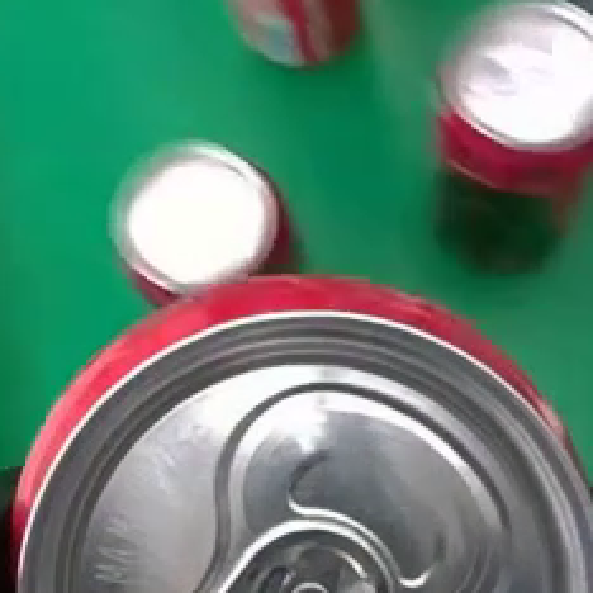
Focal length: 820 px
Any idea how wide the red cola can at 538,64 is?
Options: 57 millimetres | 26 millimetres
57 millimetres
Along whichever side is longest, how long is the red cola can at 538,64?
Options: 174 millimetres | 105 millimetres
105 millimetres
